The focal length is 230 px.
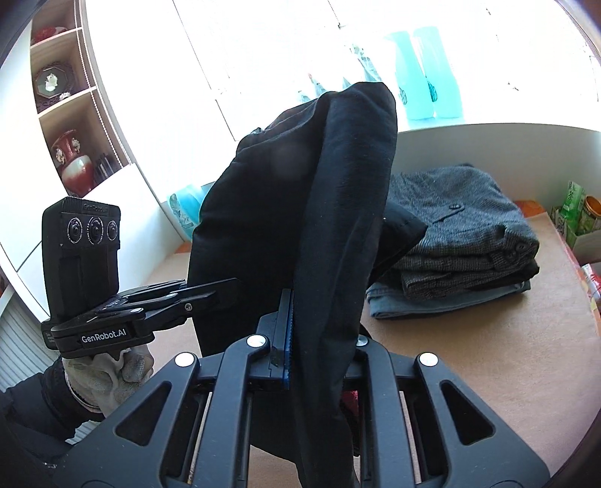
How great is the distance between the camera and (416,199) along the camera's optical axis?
28.1 cm

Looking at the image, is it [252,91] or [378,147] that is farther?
[252,91]

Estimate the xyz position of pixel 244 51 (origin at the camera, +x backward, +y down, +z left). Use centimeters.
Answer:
(-96.0, -105.7, 33.3)

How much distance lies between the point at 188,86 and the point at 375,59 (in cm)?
99.6

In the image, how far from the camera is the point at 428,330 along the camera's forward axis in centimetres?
22.3

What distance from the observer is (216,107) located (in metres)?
1.161

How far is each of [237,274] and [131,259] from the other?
2.507 ft

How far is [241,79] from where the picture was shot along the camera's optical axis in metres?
1.060

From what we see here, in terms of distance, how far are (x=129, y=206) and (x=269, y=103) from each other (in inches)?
35.58

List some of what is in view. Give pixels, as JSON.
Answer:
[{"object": "pants", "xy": [338, 207]}]

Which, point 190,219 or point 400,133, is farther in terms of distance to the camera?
point 190,219

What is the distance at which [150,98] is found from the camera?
687 mm

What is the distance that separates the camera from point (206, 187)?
62.9cm

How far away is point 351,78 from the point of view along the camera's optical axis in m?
0.466

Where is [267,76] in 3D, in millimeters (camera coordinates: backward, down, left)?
(-1025, -881, 193)

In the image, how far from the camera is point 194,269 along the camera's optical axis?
158mm

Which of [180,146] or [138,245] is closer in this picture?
[138,245]

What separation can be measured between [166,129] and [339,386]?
3.515 feet
